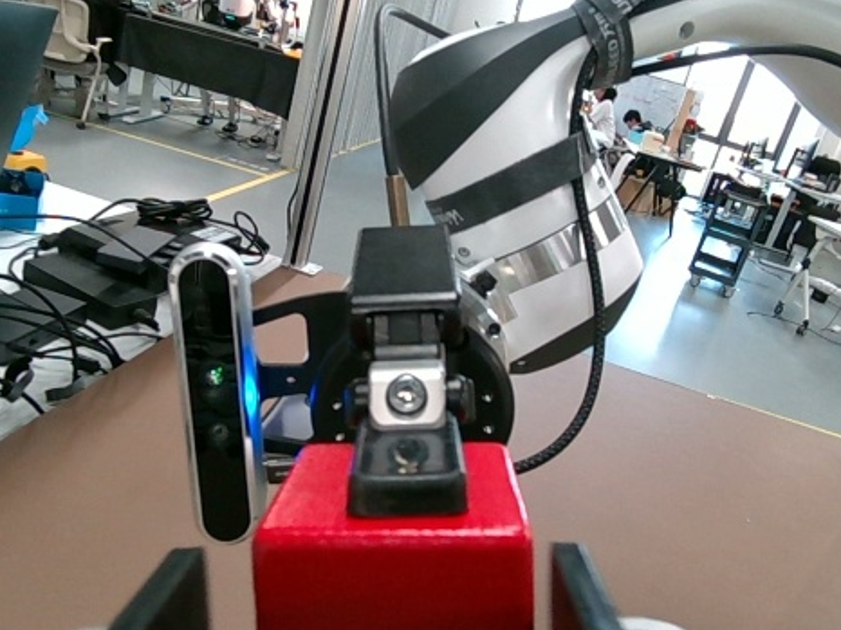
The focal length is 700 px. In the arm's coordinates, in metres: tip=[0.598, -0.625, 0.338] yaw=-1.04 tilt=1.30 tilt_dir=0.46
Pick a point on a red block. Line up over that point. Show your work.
Red block: at (396, 621)
Where the gripper would land: (380, 568)
Error right in the picture ≈ 0.004 m
Error up in the picture ≈ -0.021 m
Picture right, in the arm's axes = (cos(yaw), sin(yaw)) = (cos(-1.04), sin(-1.04)) = (0.506, -0.862)
Picture up, in the arm's axes = (-sin(yaw), cos(yaw)) = (0.862, 0.506)
Move = error right · picture right + error up · picture up = 0.004 · (0.506, -0.862) + (-0.021) · (0.862, 0.506) = (-0.016, -0.014) m
New position = tip + move = (0.598, -0.625) + (-0.016, -0.014) = (0.582, -0.639) m
Distance to move = √((-0.016)² + (-0.014)²) = 0.021 m
Lined up to begin with (within 0.02 m)? 0.021 ≥ 0.02, so no
